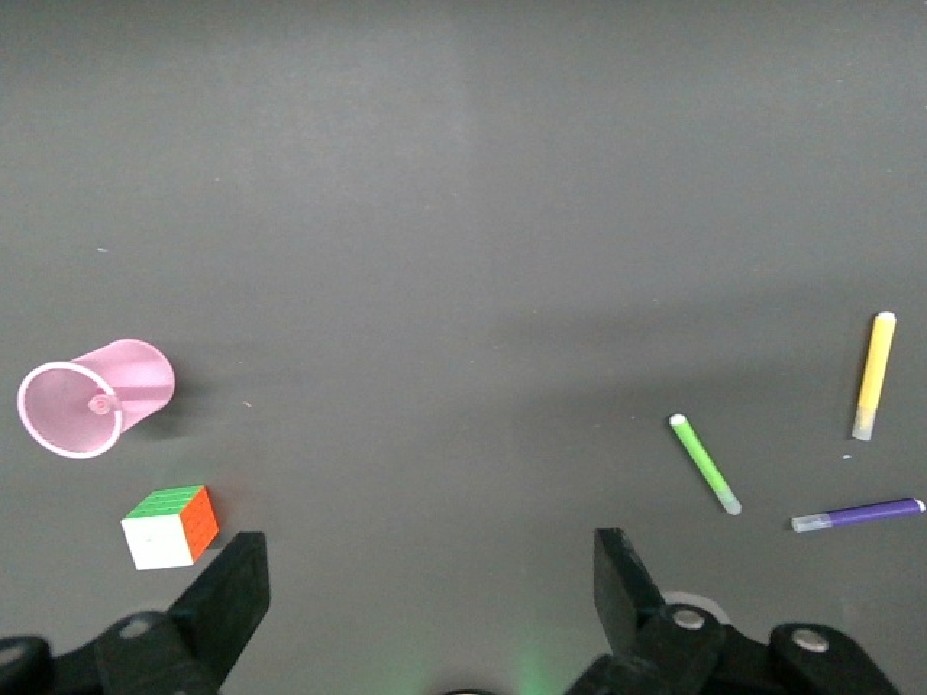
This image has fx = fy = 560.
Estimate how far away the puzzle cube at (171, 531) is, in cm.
60.4
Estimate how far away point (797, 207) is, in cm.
51.2
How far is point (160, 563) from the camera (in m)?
0.572
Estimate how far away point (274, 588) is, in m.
0.647
